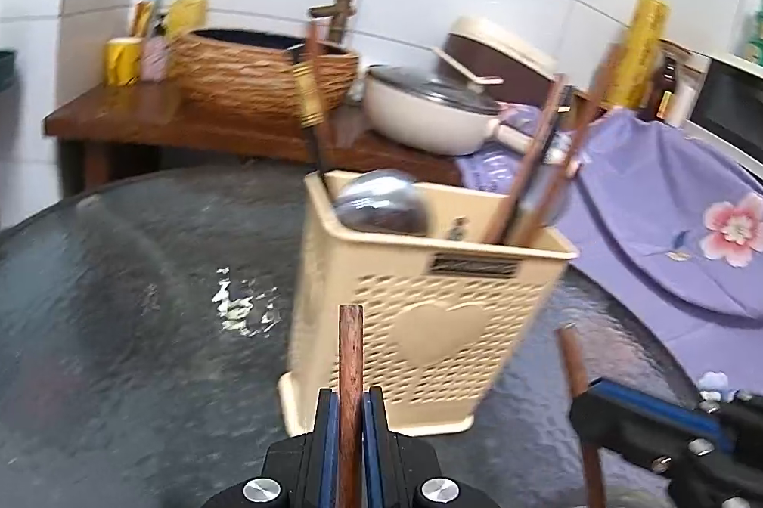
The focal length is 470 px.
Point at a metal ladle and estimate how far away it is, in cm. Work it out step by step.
Location: (380, 212)
Opposite edges: (334, 199), (427, 205)
Apparent size = √((427 - 334)² + (205 - 199)²) = 93 px
Real size ≈ 4.3 cm
Distance = focal length × real size / apparent size = 470 × 4.3 / 93 = 21.7 cm
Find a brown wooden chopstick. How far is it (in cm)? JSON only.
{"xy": [350, 355], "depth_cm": 12.5}
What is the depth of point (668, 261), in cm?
73.0
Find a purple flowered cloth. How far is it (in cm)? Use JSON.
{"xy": [732, 257], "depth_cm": 64.5}
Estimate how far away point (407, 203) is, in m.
0.21
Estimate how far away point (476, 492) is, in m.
0.08
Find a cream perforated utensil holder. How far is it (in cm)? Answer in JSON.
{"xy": [429, 325], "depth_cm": 24.2}
